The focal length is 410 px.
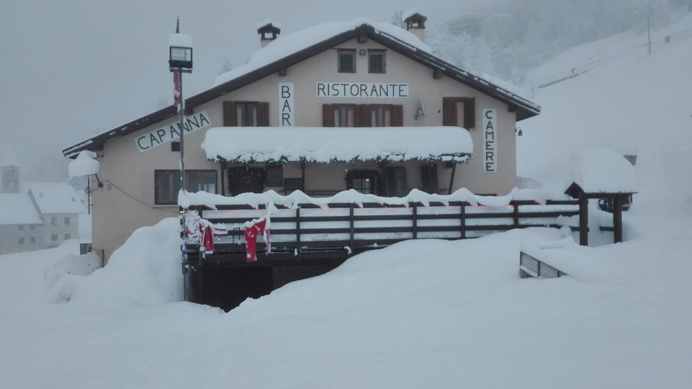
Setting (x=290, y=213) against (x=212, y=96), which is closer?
(x=290, y=213)

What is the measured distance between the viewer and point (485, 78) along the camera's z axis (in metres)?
19.1

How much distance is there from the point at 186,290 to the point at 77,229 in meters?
80.5

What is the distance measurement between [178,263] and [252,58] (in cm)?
1495

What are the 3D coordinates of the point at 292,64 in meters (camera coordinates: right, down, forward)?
(-2.30, -5.64, 17.77)

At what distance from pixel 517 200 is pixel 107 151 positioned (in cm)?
1598

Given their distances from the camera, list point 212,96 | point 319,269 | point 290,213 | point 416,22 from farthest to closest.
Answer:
point 416,22, point 212,96, point 319,269, point 290,213

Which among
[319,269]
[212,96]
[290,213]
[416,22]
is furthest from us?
[416,22]

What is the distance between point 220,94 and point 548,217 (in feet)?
44.3

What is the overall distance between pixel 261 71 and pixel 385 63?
18.2 feet

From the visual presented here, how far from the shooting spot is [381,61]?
61.5ft

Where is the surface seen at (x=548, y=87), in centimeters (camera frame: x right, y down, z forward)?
(3498, -1840, 7094)

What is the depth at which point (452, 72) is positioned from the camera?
18422 millimetres

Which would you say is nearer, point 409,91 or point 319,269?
point 319,269

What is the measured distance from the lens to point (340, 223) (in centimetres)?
1181

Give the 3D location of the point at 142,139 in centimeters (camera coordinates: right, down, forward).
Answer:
(-860, -231, 1734)

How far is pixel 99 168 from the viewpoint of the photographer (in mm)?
16984

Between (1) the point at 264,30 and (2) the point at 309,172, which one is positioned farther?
(1) the point at 264,30

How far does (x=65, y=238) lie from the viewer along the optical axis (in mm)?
75438

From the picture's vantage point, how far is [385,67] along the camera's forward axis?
1869 centimetres

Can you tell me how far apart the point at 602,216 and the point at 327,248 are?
8119 millimetres

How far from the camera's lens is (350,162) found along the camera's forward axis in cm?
1706

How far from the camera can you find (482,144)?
62.1ft
